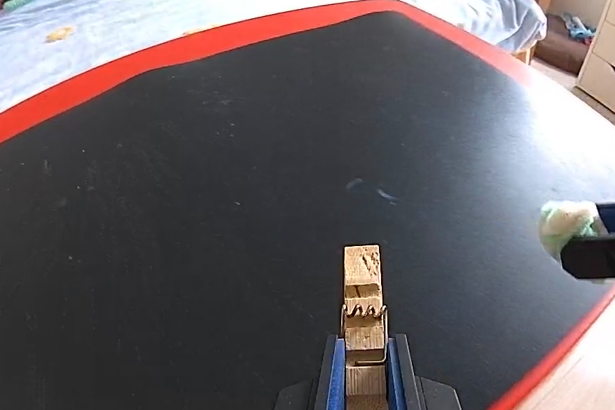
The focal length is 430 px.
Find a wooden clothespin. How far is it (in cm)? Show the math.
Pixel: (362, 310)
Edges: (342, 333), (387, 333)
Size in pixels = 387 - 342 = 45 px
Actual size ≈ 1.3 cm
Depth = focal length · actual size / size in pixels = 430 · 1.3 / 45 = 12.4 cm
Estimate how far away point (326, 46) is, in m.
0.460
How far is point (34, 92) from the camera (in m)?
0.487
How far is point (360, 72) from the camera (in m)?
0.427
